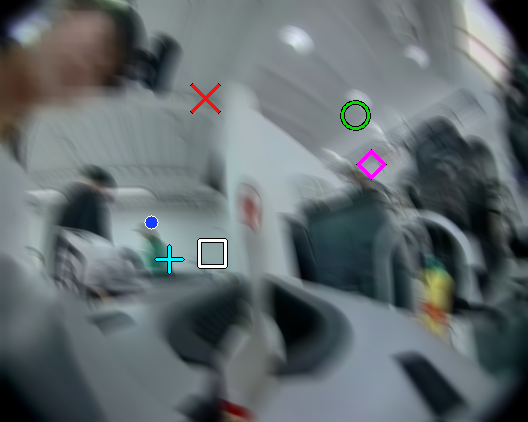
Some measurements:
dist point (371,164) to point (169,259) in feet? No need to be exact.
The distance is about 24 ft.
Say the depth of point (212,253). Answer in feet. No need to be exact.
Point (212,253) sits about 12 ft away.
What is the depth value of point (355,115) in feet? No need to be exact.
Around 13 ft.
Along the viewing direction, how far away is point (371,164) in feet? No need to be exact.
I'd estimate 14 ft.
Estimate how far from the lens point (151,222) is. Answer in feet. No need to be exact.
Maybe 10 ft.
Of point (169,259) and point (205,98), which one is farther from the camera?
Point (169,259) is further.
